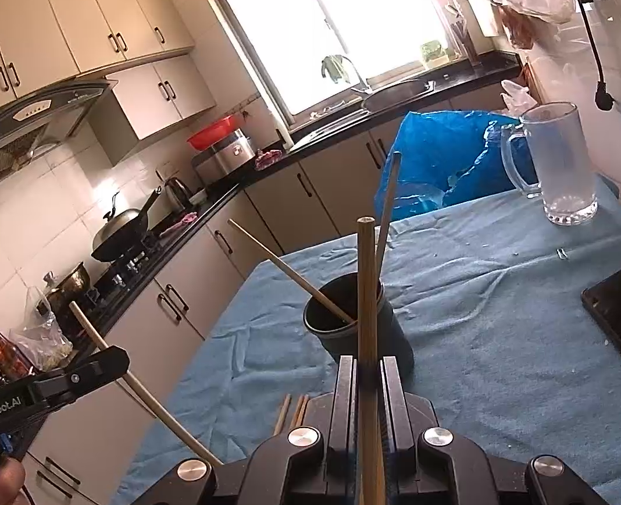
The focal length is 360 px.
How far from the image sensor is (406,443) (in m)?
0.07

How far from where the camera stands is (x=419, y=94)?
1.37 meters

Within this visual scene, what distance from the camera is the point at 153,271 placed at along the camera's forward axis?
125.1 centimetres

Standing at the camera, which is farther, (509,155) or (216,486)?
(509,155)

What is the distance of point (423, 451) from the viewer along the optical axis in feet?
0.23

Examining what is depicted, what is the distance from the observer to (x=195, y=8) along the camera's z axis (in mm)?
1843

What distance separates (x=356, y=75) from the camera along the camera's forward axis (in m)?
1.72

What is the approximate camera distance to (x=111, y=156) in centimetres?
172.4

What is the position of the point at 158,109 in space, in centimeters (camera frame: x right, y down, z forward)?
(-86.6, -79.1, 175.2)

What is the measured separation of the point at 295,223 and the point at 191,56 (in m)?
1.39

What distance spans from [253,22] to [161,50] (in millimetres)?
607

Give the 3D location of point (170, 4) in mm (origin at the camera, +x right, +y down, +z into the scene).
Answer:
(-995, -1644, 1826)

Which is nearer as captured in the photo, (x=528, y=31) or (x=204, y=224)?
(x=528, y=31)

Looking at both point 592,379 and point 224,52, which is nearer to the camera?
point 592,379

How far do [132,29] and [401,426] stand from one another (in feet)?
7.28

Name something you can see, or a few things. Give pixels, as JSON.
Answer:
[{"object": "glass mug", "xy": [560, 162]}]

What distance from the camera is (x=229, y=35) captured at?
1.91 m

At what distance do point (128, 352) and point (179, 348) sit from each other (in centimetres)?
22.4
